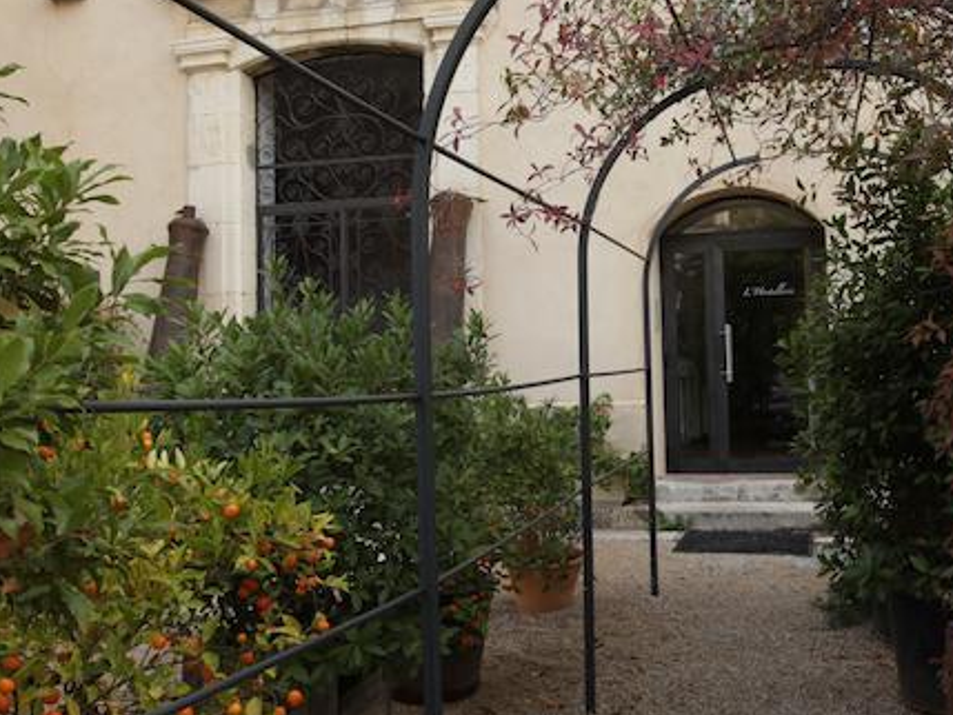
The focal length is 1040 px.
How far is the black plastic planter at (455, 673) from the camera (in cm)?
366.3
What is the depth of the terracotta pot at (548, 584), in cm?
492.6
